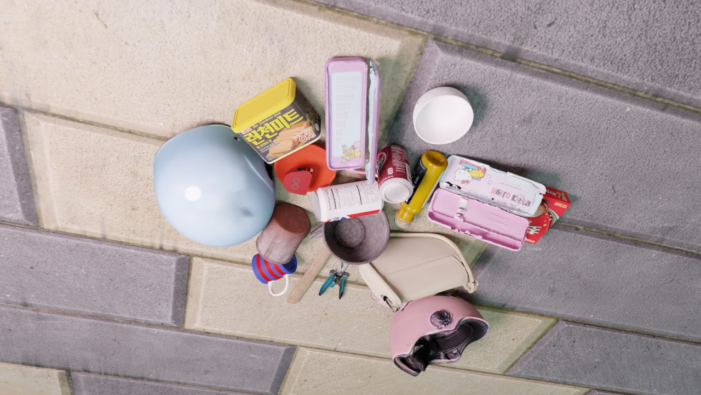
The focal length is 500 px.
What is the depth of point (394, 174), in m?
0.926
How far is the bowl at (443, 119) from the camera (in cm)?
90.2
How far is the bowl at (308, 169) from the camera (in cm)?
99.1
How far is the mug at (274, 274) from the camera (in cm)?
116.3
